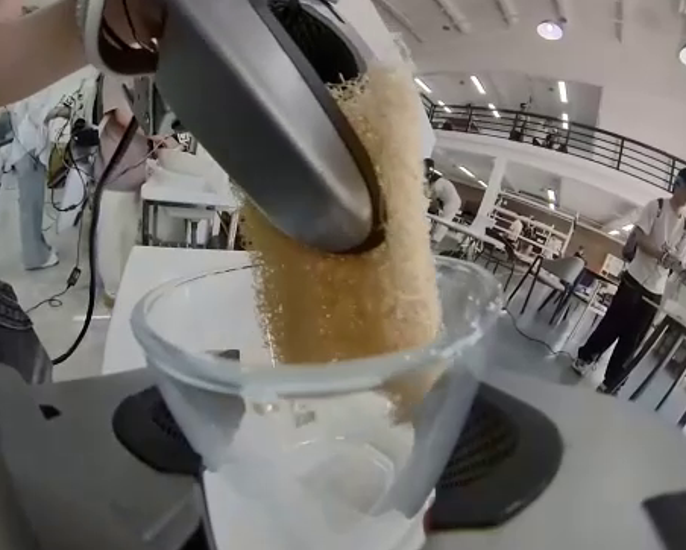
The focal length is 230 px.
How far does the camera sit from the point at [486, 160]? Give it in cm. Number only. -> 486.5
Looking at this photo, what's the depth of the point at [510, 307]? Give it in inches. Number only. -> 85.7
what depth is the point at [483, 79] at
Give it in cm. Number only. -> 462.2
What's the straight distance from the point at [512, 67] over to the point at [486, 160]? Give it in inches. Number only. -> 100.2
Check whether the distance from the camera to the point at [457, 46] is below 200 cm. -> No.
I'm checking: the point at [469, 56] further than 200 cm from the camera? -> Yes.
